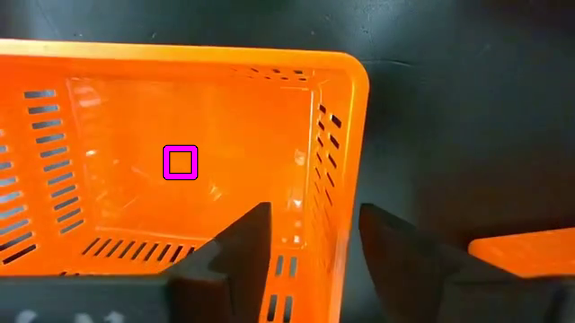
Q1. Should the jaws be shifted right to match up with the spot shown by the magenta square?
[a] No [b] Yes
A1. a

